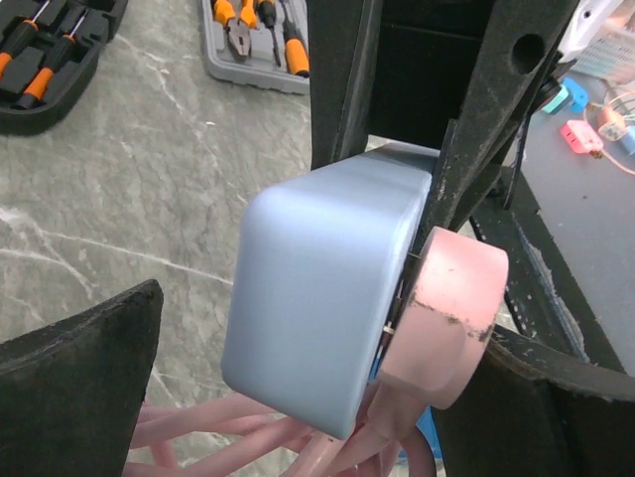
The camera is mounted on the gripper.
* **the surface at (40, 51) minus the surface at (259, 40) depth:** -13.6 cm.
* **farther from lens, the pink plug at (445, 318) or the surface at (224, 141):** The surface at (224, 141).
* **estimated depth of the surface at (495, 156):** 16.2 cm.
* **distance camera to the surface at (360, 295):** 6.6 cm.
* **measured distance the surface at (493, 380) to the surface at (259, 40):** 47.1 cm.
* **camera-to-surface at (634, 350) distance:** 48.5 cm.
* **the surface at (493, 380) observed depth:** 8.5 cm.
